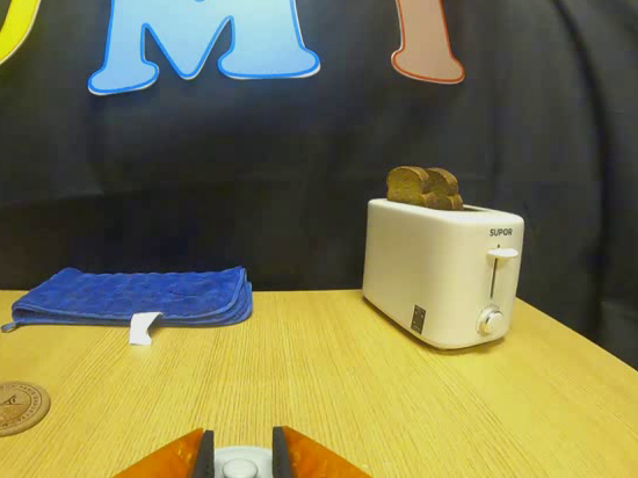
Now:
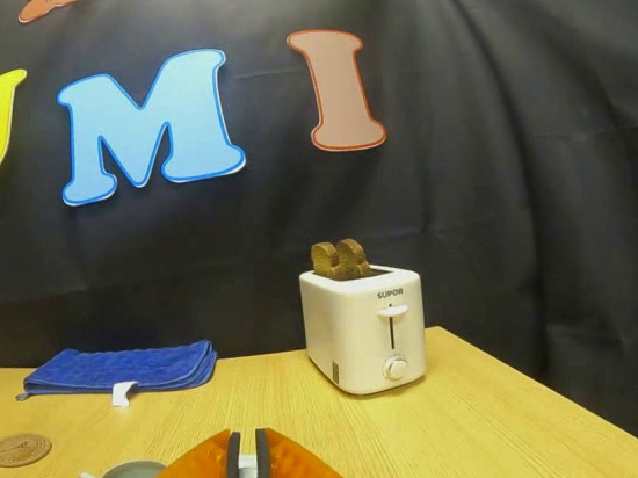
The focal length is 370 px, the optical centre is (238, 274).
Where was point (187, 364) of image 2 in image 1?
[223, 295]
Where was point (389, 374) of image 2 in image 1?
[482, 327]
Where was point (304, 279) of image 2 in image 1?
[378, 205]
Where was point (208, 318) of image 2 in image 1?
[249, 241]
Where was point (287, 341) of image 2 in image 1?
[334, 278]
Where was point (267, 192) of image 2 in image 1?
[333, 108]
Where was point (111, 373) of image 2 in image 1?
[126, 299]
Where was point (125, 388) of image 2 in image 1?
[147, 320]
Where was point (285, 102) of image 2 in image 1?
[365, 21]
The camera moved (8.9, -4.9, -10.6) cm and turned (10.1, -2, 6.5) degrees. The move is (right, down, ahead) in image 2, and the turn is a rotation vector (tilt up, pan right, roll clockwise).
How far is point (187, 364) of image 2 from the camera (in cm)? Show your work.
In image 1: (223, 295)
Lens distortion: too large to triangulate
Estimated depth ≈ 58.5 cm
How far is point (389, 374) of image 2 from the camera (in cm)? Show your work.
In image 1: (482, 327)
Lens distortion: too large to triangulate
Estimated depth ≈ 40.3 cm
